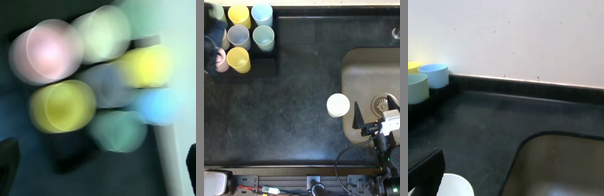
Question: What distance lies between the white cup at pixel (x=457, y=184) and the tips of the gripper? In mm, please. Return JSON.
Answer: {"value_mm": 119}

